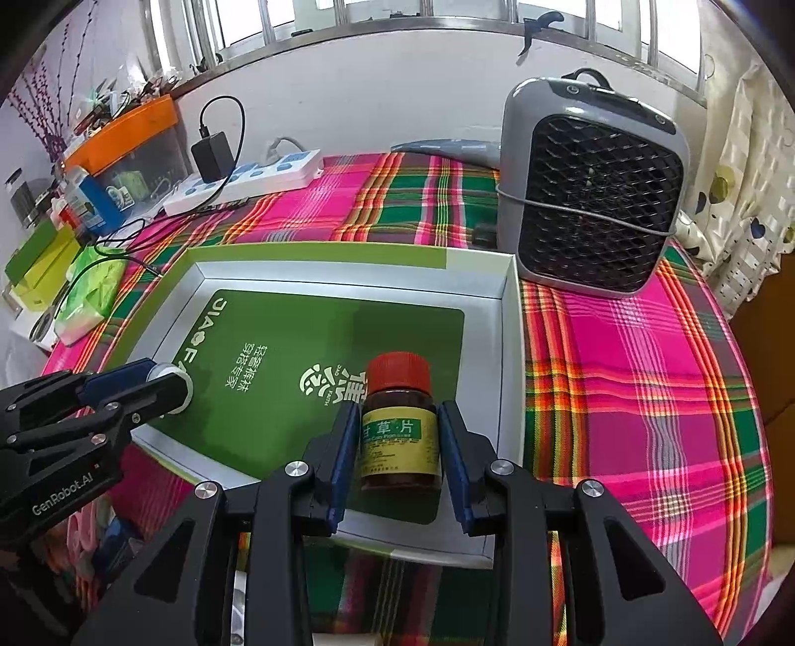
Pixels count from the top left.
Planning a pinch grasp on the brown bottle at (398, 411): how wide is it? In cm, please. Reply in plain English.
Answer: The physical width of the brown bottle at (398, 411) comes out to 2.7 cm.
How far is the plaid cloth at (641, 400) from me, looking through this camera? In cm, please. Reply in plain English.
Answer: The distance between the lens and the plaid cloth at (641, 400) is 12.7 cm.
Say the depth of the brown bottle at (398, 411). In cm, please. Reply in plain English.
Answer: The camera sees the brown bottle at (398, 411) at a depth of 10.3 cm.
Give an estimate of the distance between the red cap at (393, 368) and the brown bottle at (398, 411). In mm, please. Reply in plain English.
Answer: The Euclidean distance from the red cap at (393, 368) to the brown bottle at (398, 411) measures 21 mm.
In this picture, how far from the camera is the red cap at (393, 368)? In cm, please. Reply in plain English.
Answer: Relative to the camera, the red cap at (393, 368) sits at a depth of 11.9 cm.
